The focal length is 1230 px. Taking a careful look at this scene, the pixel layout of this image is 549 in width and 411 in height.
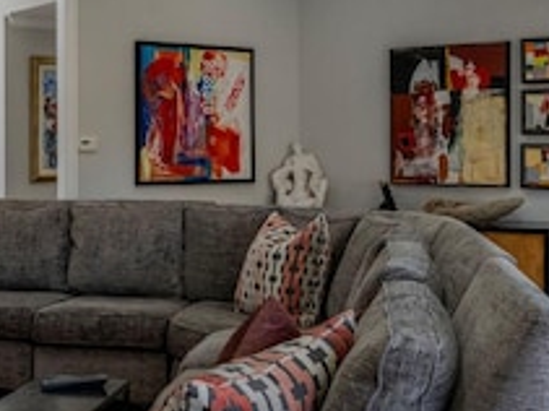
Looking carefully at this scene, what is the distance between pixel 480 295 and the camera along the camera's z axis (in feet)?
8.34

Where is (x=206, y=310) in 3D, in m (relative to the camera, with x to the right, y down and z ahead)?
(-0.28, 0.44, 5.20)

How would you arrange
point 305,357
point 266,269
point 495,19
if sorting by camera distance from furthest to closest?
point 495,19 → point 266,269 → point 305,357

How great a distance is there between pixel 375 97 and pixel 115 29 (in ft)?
5.86

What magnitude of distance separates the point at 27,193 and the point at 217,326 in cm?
507

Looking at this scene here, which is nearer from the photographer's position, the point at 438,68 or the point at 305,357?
the point at 305,357

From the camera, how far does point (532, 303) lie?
7.04 ft

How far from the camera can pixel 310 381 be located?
240cm

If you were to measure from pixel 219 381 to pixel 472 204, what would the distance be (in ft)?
17.3

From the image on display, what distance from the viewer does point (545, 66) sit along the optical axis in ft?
24.5

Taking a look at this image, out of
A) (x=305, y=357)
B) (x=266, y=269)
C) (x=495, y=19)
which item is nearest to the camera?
(x=305, y=357)

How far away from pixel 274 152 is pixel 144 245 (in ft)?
8.63

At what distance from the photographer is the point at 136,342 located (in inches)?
205

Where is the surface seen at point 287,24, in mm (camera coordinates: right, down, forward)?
(89, -1223, 8294)

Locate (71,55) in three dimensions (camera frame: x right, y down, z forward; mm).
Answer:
(-1210, -895, 7371)

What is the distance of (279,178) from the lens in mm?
8181

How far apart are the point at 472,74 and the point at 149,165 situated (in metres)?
2.11

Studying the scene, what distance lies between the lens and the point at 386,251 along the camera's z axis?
3.77m

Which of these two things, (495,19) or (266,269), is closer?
(266,269)

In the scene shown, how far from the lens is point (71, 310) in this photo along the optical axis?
5319mm

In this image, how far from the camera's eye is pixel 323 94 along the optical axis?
8.30 metres

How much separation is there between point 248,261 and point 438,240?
4.81ft
